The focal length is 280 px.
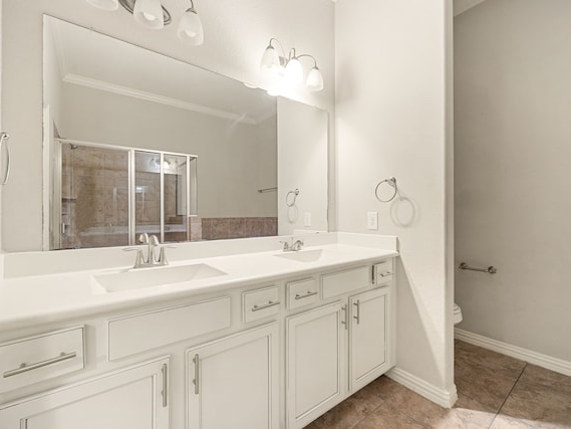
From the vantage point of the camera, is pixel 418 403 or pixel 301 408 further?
pixel 418 403

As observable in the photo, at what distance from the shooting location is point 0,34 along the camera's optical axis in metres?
1.07

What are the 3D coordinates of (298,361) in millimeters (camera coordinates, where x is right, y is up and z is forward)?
(61, -675, 1273)

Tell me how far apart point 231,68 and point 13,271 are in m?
1.47

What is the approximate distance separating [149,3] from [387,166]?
1.57m

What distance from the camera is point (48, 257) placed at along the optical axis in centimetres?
115

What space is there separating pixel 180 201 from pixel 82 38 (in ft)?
2.77

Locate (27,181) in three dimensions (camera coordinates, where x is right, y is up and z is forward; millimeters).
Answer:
(-1049, 135, 1131)

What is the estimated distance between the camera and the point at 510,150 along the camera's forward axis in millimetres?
2111

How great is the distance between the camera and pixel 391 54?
72.4 inches

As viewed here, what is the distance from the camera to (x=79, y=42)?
1257mm

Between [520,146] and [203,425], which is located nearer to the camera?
[203,425]

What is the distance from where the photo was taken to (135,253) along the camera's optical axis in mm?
1345

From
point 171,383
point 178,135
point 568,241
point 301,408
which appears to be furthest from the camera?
point 568,241

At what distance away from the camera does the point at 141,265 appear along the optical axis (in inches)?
50.3

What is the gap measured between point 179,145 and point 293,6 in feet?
4.41

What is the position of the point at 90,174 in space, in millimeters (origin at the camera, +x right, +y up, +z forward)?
(-897, 185, 1280)

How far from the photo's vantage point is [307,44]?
2.05 meters

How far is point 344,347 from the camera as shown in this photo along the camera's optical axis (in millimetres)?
1480

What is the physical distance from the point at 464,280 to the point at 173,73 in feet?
8.82

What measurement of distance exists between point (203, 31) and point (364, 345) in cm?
200

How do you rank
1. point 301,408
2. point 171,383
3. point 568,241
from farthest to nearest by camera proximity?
1. point 568,241
2. point 301,408
3. point 171,383

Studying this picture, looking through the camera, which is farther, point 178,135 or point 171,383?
point 178,135
